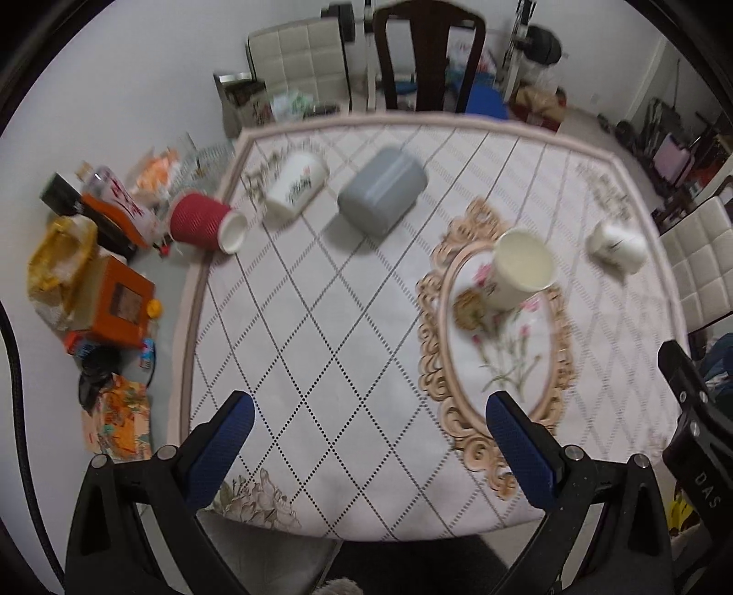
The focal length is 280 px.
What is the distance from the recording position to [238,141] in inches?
18.91

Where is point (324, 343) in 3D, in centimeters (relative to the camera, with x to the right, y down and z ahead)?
(-5.1, 4.1, 33.1)

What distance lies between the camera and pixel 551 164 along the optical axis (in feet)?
1.351

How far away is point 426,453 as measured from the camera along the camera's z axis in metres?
0.280

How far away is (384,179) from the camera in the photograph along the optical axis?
1.042 ft

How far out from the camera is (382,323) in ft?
1.097

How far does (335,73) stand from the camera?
0.878 m

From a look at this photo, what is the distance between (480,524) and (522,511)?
57 millimetres

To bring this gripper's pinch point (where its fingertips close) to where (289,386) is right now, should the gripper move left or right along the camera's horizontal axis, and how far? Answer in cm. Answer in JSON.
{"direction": "left", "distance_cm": 9.3}

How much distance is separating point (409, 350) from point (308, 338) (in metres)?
0.122

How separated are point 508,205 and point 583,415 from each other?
1.085 feet

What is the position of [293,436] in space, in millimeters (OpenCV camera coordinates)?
(-86, 149, 295)

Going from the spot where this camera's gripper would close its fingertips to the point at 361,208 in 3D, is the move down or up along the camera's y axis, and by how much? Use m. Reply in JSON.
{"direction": "up", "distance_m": 0.155}

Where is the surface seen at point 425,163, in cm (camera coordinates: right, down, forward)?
(9.6, -24.2, 41.7)

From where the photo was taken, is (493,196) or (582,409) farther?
(493,196)

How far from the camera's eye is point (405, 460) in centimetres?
27.9

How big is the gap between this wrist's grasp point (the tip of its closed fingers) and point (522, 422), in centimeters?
7.3

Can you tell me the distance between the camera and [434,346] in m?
0.321

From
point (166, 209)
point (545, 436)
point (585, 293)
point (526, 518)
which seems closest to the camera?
point (545, 436)

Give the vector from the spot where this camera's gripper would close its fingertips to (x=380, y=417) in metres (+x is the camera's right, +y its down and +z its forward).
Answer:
(0.015, 0.087, 0.167)

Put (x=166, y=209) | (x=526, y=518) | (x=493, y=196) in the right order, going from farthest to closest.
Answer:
(x=166, y=209) > (x=493, y=196) > (x=526, y=518)

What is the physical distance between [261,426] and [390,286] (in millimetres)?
236

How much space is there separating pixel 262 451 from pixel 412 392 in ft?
0.637

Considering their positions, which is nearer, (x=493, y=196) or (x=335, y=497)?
(x=335, y=497)

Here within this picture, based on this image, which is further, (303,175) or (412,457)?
(303,175)

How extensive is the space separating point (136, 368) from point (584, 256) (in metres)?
0.748

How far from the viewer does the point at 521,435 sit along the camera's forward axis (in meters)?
0.078
